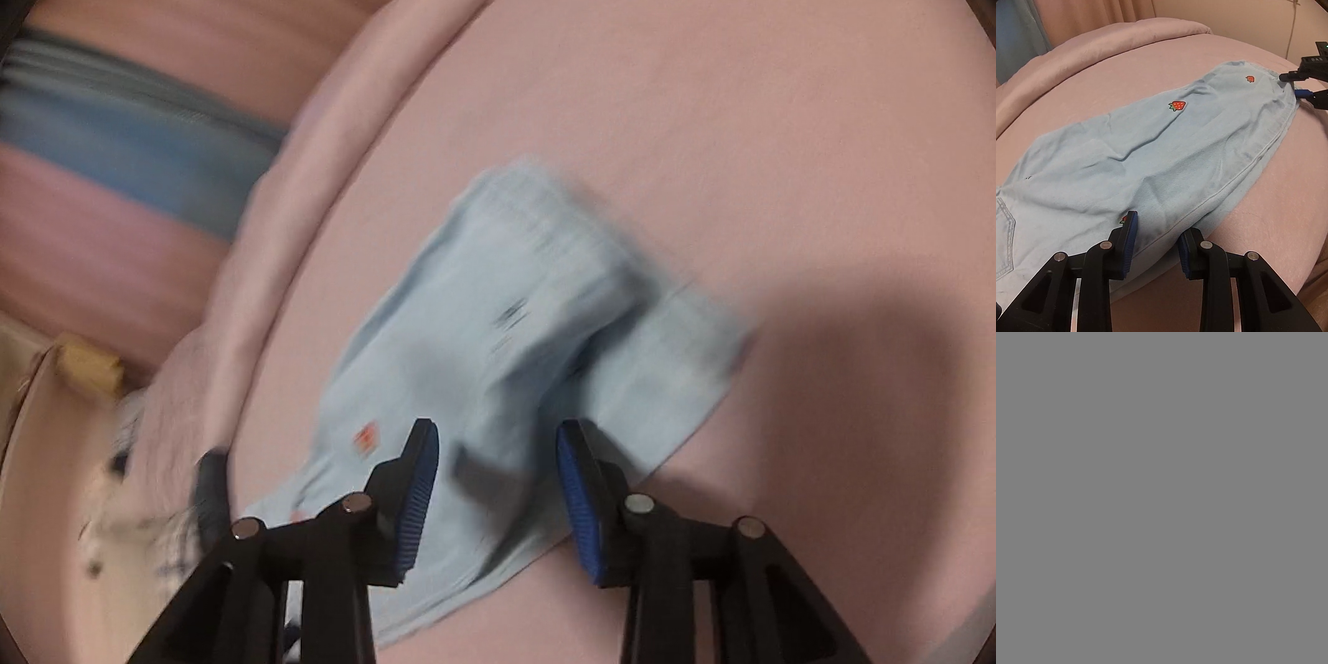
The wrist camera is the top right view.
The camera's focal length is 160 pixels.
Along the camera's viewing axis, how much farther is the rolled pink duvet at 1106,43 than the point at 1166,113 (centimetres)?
By about 21.0 centimetres.
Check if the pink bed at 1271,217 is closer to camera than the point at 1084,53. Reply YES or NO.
YES
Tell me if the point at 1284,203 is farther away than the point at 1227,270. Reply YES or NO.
YES
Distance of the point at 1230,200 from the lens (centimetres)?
13.1 centimetres or so.
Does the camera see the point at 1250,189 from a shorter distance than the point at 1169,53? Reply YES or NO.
YES
